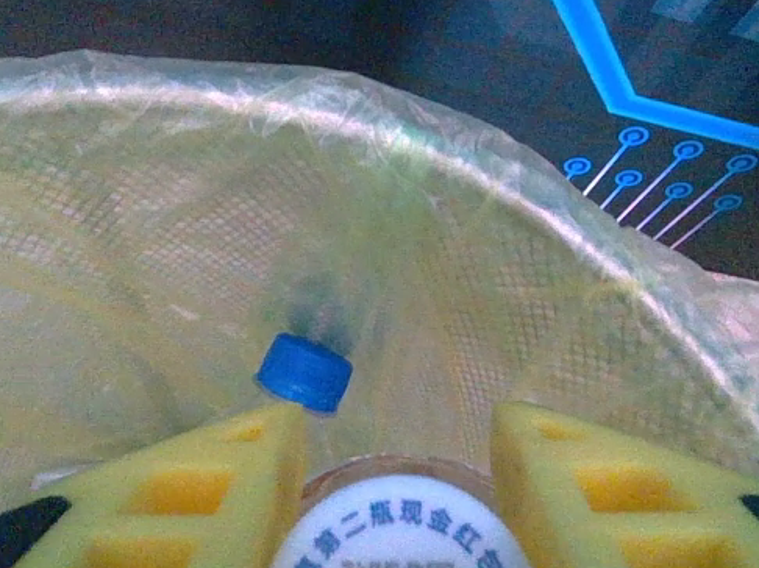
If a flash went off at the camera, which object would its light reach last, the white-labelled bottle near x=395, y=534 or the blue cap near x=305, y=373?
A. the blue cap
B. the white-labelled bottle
A
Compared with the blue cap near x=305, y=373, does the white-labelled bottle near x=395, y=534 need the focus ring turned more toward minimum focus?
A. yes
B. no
A
